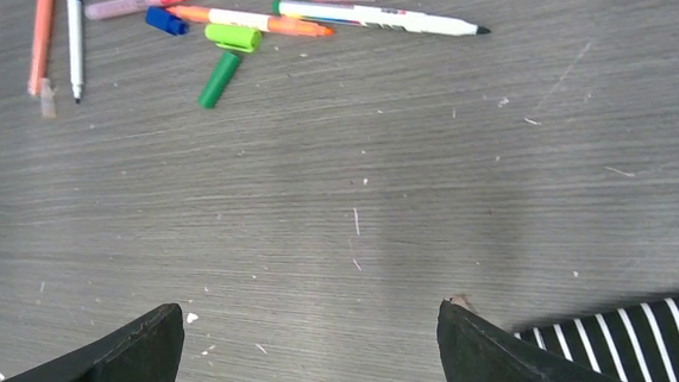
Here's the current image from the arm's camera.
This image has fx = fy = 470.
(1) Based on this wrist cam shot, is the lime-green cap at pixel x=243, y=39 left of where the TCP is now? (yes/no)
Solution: yes
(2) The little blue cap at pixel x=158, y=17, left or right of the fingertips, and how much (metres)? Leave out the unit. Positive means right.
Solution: -0.109
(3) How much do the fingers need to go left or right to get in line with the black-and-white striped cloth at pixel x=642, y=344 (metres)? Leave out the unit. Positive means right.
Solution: 0.154
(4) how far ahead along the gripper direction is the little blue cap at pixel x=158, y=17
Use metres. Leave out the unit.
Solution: 0.263
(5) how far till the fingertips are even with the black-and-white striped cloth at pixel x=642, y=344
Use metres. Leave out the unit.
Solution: 0.022
